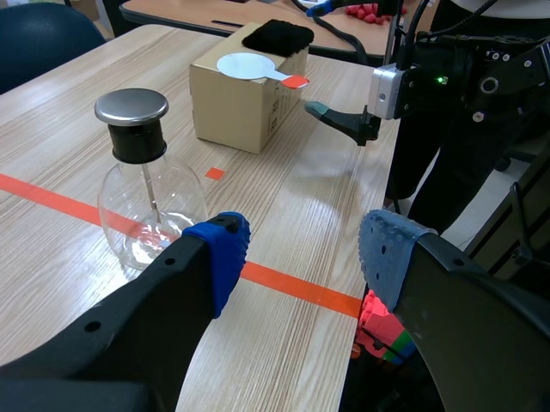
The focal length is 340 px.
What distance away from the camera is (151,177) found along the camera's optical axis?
0.872ft

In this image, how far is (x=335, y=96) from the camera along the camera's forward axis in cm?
57.8

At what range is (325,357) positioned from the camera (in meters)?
0.275

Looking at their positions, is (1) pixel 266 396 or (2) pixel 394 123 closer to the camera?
(1) pixel 266 396

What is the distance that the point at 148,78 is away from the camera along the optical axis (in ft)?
1.907

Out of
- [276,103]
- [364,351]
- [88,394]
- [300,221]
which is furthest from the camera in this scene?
[276,103]

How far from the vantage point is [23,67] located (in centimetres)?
57.1

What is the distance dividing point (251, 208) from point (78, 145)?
0.254m

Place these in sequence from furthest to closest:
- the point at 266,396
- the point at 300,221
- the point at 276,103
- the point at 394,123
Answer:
the point at 394,123 > the point at 276,103 > the point at 300,221 > the point at 266,396

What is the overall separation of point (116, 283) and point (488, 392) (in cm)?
30.4

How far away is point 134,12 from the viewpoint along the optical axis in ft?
2.601

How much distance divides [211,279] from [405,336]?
0.721 ft

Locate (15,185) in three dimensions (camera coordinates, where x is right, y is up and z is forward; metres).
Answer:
(-0.302, 0.031, 0.386)

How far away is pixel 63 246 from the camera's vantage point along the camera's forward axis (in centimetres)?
33.3

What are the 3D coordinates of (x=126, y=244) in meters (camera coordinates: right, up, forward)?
(-0.129, -0.027, 0.288)

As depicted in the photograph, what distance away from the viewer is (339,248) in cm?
35.4

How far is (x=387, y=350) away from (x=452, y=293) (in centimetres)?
23.1

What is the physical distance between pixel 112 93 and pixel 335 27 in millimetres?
718

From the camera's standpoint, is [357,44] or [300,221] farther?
[357,44]

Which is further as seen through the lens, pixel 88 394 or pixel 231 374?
pixel 231 374

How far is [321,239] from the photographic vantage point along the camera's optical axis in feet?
1.180

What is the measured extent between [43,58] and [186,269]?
2.275 ft

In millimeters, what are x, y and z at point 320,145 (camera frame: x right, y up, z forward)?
(60, 95, 478)
